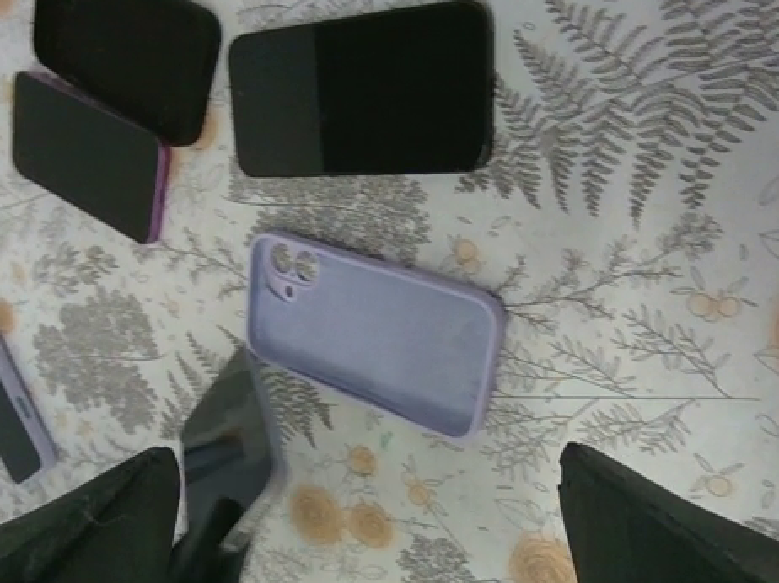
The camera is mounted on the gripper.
> Which side of the shiny black phone near column 88, row 155 do I put my fingers on to slide it closer to the gripper, right or left, in the camera view?
left
> To centre the shiny black phone near column 88, row 155 in the frame, would a left or right pan of the camera help?
left
